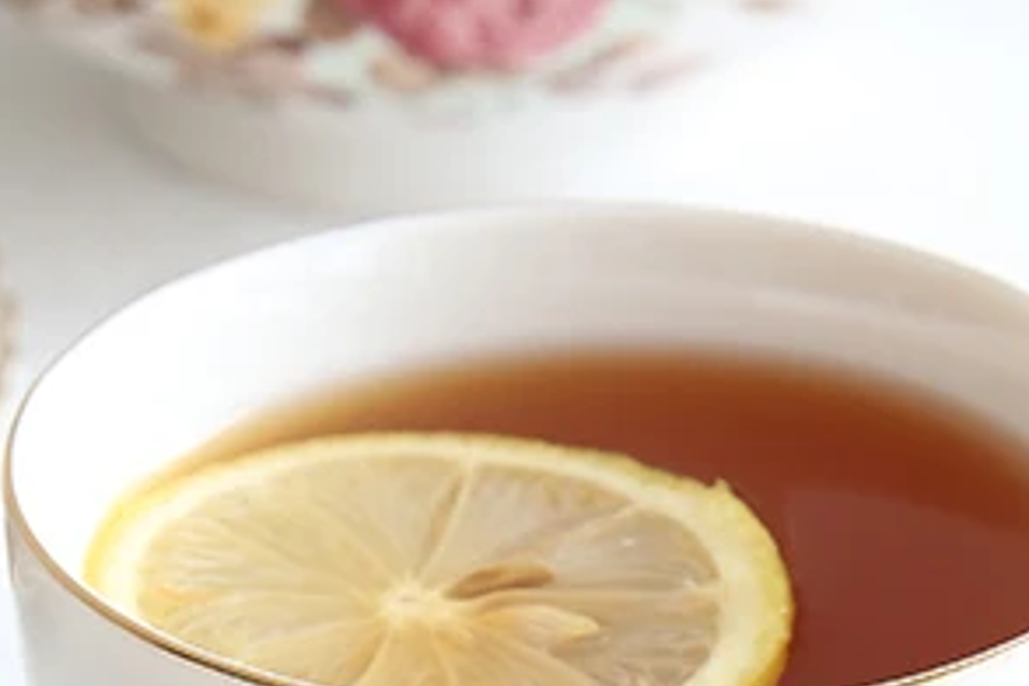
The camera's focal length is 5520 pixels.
- How far from the lemon slice at pixel (460, 575) is the surface at (701, 19)?
A. 16.8 cm
B. 34.2 cm
C. 8.3 cm
D. 69.6 cm
- A
- Give the depth of the lemon slice relative to the camera.
A. 45.9 cm
B. 77.7 cm
- A
- At what distance from the camera does the surface at (761, 572) appear?
A. 16.6 cm
B. 27.7 cm
C. 46.3 cm
- C
- Where along the depth axis is the surface at (449, 530), counting from the camera?
A. 46.4 cm
B. 89.1 cm
C. 328.7 cm
D. 171.1 cm
- A
